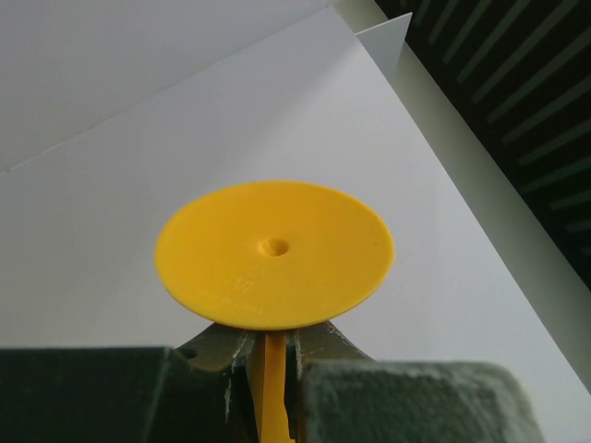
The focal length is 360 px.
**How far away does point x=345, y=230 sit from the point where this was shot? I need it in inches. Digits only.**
4.7

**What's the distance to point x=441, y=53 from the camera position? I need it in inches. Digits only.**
86.0

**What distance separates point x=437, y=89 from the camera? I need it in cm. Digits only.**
222.9

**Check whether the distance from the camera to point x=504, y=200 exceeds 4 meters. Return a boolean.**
false

